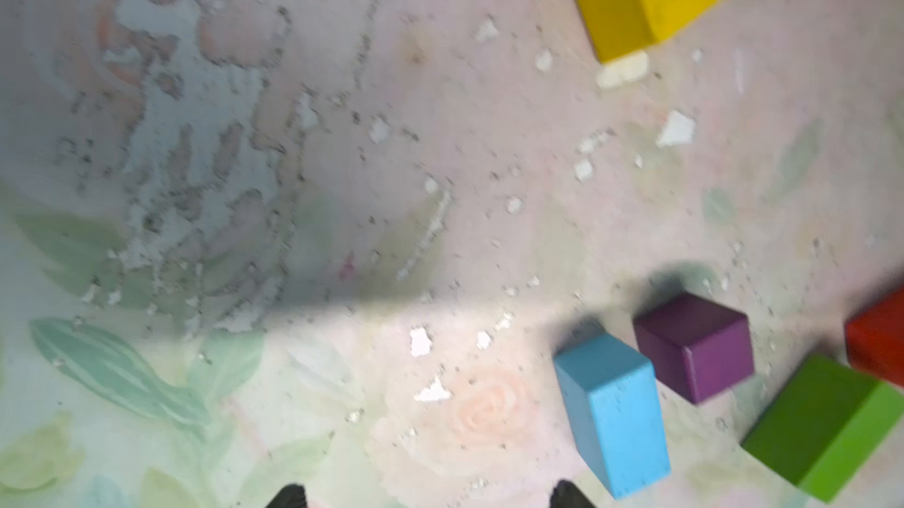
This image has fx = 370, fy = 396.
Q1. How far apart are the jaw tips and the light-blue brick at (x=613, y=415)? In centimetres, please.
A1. around 8.7cm

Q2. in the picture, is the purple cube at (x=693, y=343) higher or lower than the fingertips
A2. higher

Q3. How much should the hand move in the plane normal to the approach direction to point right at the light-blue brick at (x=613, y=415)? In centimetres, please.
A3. right 7.2cm; down 2.4cm

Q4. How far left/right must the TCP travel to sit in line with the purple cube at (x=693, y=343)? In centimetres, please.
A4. right 10.3cm

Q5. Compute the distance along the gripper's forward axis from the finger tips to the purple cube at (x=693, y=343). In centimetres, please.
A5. around 5.5cm

